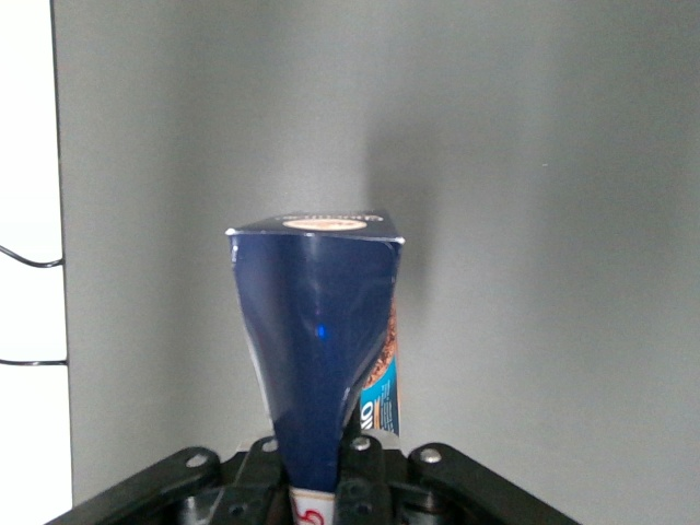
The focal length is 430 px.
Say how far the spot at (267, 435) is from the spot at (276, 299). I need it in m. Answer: 0.042 m
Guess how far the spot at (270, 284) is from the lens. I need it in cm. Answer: 11.1 cm
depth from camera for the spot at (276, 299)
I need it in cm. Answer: 11.1 cm
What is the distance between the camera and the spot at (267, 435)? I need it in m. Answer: 0.121 m
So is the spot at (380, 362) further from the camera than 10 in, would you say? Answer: no
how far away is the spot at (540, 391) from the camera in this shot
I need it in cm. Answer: 28.8 cm
